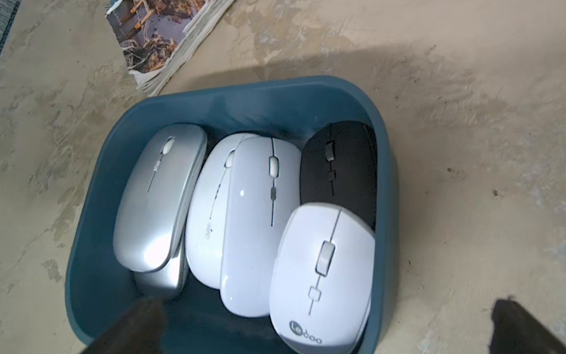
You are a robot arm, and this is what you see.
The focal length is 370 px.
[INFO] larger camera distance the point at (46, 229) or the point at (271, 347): The point at (46, 229)
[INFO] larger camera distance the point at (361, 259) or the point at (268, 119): The point at (268, 119)
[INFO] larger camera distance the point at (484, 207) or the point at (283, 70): The point at (283, 70)
